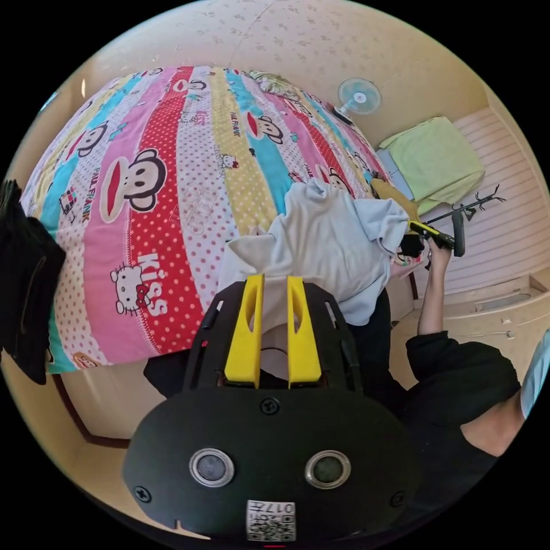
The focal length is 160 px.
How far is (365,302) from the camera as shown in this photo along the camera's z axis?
460 mm

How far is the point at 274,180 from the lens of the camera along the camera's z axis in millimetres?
377

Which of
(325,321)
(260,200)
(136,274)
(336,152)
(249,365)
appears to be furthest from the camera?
(336,152)

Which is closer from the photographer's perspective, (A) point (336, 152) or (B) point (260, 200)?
(B) point (260, 200)

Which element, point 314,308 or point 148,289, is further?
point 148,289

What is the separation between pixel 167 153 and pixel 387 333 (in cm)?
82.6

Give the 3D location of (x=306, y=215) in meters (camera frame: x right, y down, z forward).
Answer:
(0.071, -0.158, 0.367)

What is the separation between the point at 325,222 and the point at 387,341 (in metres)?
0.441

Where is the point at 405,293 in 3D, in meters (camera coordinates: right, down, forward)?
(1.803, 0.163, 1.831)

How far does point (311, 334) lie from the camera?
0.079 metres

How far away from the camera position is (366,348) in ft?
1.536

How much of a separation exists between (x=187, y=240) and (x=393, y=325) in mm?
2017

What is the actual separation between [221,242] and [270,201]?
0.519ft

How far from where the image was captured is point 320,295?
0.104 metres

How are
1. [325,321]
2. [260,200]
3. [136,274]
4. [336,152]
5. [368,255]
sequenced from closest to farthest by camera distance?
[325,321], [136,274], [260,200], [368,255], [336,152]

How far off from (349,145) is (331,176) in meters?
0.538

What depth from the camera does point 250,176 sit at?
13.54 inches

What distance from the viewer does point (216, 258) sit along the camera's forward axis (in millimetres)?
270

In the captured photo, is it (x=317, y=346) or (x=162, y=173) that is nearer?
(x=317, y=346)

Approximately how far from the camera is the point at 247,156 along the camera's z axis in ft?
1.179

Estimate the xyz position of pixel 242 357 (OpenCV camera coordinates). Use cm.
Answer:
(-1.6, 3.4, 6.8)

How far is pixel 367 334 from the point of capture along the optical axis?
19.04 inches

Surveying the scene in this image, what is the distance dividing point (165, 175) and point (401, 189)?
218.3cm
